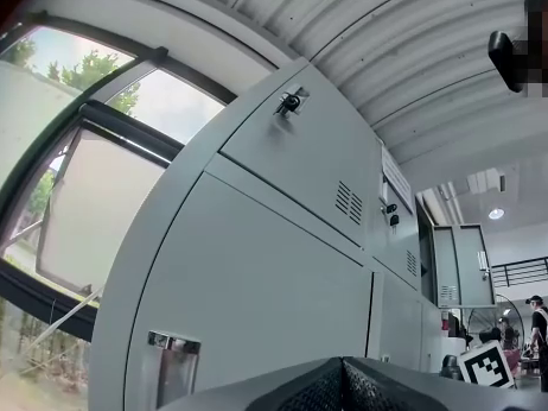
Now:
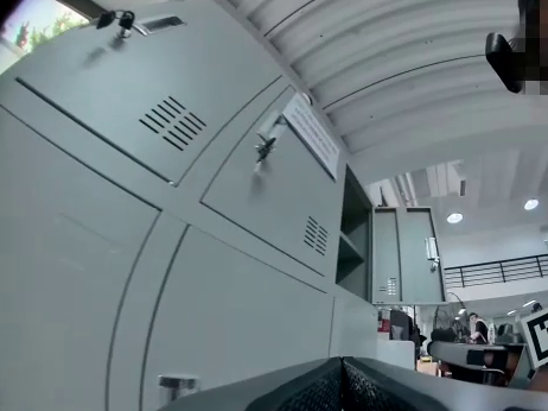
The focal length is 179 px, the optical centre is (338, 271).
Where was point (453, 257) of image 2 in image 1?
[497, 255]
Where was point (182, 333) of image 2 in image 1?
[375, 331]
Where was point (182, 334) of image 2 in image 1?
[375, 332]
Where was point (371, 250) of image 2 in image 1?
[434, 262]
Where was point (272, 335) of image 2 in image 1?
[401, 330]
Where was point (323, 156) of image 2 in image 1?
[404, 197]
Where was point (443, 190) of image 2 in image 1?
[482, 186]
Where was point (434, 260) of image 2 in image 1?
[485, 271]
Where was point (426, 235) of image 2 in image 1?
[477, 249]
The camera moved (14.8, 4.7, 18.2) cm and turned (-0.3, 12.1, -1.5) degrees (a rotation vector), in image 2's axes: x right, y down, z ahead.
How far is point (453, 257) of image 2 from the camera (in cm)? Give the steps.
Same point in image 1: (497, 255)
Lens distortion: too large to triangulate
Estimated depth ≈ 574.6 cm
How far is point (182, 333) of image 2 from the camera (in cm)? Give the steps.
Same point in image 1: (375, 331)
Lens distortion: too large to triangulate
Estimated depth ≈ 13.5 cm
